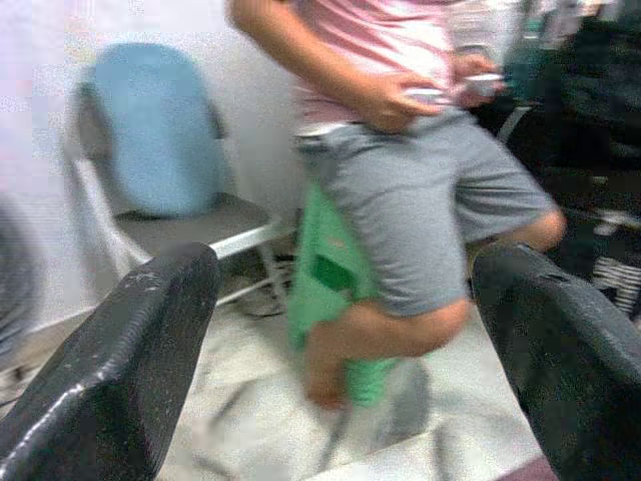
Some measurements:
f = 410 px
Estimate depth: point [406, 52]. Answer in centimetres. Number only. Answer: 76.4
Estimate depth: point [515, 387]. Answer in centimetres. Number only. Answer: 8.2
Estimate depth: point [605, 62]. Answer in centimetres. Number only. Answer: 102.2
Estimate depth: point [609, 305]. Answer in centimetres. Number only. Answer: 6.8
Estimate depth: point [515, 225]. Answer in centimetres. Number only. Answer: 90.6
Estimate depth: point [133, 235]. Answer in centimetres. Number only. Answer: 102.5
